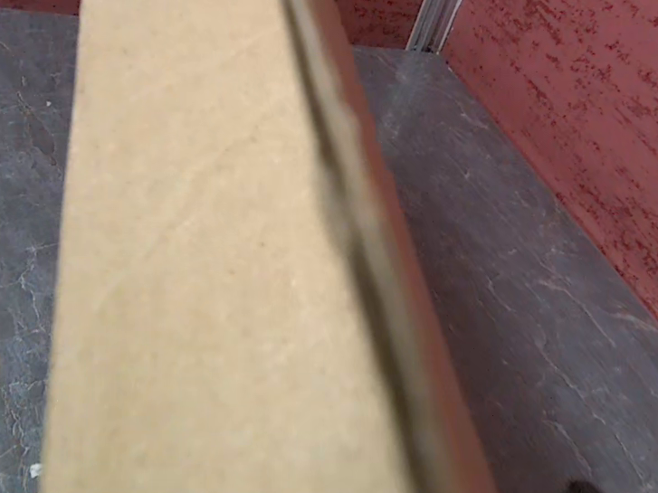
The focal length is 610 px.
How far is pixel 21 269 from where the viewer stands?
39.6cm

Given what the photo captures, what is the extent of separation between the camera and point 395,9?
2.708 ft

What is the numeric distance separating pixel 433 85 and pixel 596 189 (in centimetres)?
22.9

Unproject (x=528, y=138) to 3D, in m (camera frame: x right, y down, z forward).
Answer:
(0.235, -0.122, 0.719)

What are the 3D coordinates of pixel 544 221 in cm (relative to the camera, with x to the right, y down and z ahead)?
(21.3, -2.6, 61.0)

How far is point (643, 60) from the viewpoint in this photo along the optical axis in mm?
570

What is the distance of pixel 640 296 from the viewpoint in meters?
0.599

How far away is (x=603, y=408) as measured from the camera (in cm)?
46.2

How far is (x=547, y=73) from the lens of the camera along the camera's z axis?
681mm

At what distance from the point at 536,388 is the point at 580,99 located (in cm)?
32.8

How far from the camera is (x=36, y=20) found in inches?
23.39

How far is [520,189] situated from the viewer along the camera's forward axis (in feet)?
2.090

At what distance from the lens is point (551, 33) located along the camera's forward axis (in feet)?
2.208

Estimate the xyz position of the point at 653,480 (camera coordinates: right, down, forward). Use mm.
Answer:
(217, 144, 432)
